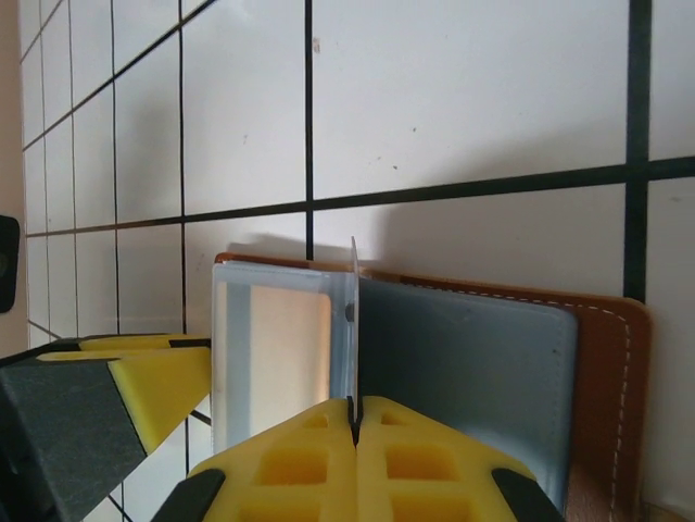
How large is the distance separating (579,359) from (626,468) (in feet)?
0.076

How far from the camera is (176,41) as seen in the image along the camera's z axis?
223 millimetres

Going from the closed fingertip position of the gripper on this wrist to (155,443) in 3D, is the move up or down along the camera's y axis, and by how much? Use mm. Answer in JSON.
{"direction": "down", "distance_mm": 27}

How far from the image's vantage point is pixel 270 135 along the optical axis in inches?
6.64

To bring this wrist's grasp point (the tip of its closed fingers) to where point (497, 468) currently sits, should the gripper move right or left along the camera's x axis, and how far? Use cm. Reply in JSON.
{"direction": "right", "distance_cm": 2.0}

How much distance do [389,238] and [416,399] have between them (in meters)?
0.047

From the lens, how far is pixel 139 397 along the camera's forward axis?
0.147m

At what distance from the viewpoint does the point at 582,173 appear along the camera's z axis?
93 millimetres

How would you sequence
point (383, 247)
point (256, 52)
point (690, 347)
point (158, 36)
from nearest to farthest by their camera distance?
1. point (690, 347)
2. point (383, 247)
3. point (256, 52)
4. point (158, 36)

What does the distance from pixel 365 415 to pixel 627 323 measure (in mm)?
56

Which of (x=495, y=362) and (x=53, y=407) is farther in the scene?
(x=53, y=407)

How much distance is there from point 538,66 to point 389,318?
71 millimetres

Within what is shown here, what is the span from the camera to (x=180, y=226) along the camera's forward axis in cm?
22.4

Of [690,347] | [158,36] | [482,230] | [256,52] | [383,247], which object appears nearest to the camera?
[690,347]

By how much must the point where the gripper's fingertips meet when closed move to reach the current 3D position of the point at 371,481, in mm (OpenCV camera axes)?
(1, -4, -33)

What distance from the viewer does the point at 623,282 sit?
0.088m

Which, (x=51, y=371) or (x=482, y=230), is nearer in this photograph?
(x=482, y=230)

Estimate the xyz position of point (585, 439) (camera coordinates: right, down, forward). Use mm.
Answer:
(50, 37, 89)

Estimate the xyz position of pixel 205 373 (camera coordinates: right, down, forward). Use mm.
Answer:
(-57, 43, 171)

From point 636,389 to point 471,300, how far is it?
0.121 ft

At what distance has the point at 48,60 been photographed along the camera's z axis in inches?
15.96

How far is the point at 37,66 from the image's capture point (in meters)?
0.437

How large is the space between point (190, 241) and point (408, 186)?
0.446ft

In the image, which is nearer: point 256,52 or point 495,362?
point 495,362

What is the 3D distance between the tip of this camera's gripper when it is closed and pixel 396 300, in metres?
0.036

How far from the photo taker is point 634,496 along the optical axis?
3.38 inches

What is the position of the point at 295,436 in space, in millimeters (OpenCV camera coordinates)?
(-9, 29, 73)
